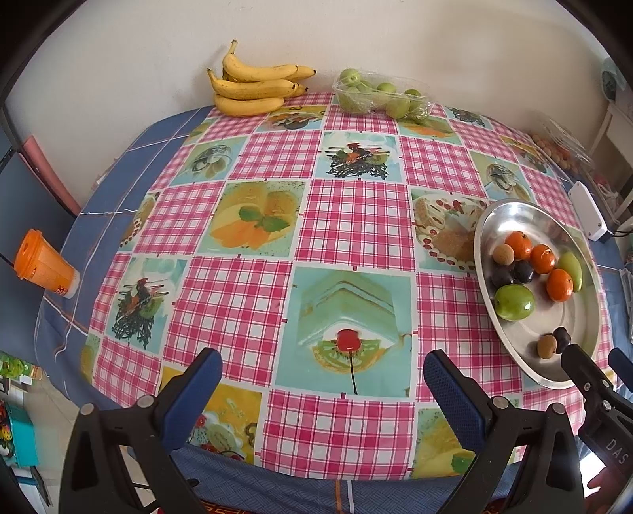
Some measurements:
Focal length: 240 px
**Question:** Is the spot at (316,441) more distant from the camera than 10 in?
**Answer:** no

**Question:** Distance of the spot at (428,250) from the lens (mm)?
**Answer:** The distance between the lens and the spot at (428,250) is 239 mm.

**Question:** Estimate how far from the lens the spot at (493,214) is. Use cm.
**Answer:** The distance from the camera to the spot at (493,214) is 22.2 cm.

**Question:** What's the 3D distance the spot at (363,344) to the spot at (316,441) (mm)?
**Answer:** A straight line from the spot at (363,344) to the spot at (316,441) would be 92 mm long.

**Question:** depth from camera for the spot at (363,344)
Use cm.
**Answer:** The range from the camera to the spot at (363,344) is 20.0 cm.

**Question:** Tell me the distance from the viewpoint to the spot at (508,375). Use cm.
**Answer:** The distance between the lens and the spot at (508,375) is 17.1 cm.

